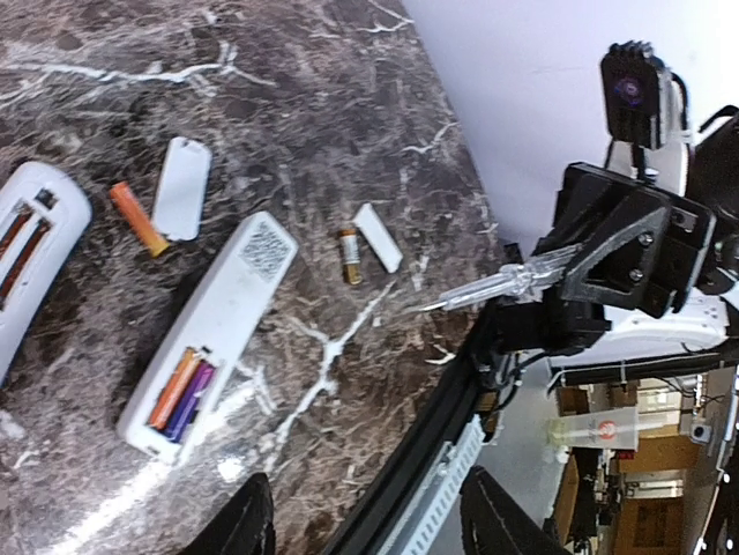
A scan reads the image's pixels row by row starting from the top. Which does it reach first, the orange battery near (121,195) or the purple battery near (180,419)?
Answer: the orange battery
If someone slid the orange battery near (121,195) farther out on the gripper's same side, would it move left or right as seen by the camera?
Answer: left
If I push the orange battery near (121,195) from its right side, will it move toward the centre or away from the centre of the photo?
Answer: away from the centre
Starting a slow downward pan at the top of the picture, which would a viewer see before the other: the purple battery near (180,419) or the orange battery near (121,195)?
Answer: the orange battery
